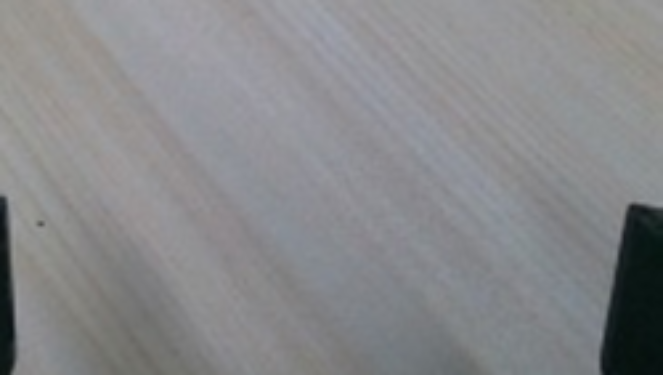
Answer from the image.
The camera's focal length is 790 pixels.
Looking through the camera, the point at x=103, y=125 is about 13.9 centimeters away.
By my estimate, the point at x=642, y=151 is 14.4 centimeters from the camera.
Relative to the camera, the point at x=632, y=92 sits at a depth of 14.9 centimeters.
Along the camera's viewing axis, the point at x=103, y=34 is 14.6 centimeters out.
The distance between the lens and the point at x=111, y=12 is 14.8 centimeters.
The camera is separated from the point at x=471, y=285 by 13.4 centimeters.
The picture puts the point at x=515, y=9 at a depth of 15.4 centimeters.
